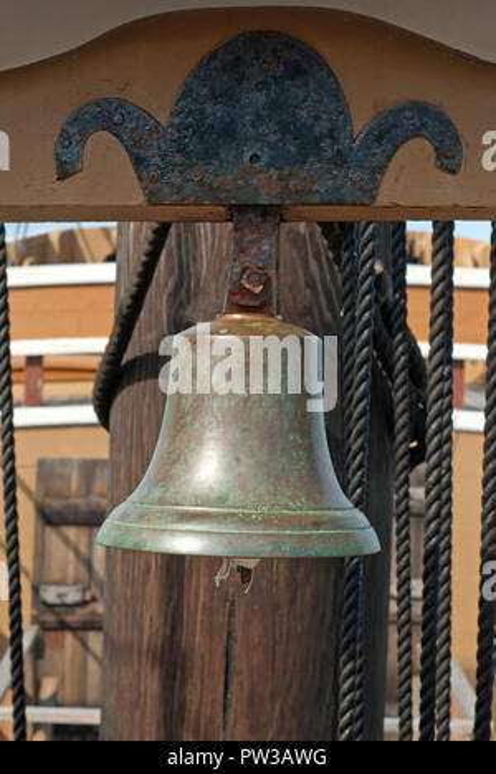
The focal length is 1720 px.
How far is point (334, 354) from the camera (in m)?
2.38
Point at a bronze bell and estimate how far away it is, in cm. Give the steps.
Pixel: (240, 468)
Endpoints: (187, 333), (273, 554)
Span in pixels = sqrt((273 - 187)^2 + (554 - 333)^2) = 237 px
Actual span ≈ 25.6 cm
Depth = focal length * actual span / span in pixels = 1720 * 25.6 / 237 = 185.8 cm
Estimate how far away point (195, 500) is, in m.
1.82
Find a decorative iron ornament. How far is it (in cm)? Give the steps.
Pixel: (260, 134)
Endpoints: (58, 138), (455, 131)
Span in pixels = sqrt((455 - 58)^2 + (138 - 131)^2) = 397 px
Actual span ≈ 42.4 cm
Depth = focal length * actual span / span in pixels = 1720 * 42.4 / 397 = 183.7 cm
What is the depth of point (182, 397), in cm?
192.6
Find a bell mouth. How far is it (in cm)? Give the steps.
Pixel: (240, 538)
Endpoints: (101, 528), (376, 538)
Span in pixels = sqrt((376 - 101)^2 + (538 - 528)^2) = 275 px
Actual span ≈ 28.7 cm
Depth = focal length * actual span / span in pixels = 1720 * 28.7 / 275 = 179.5 cm
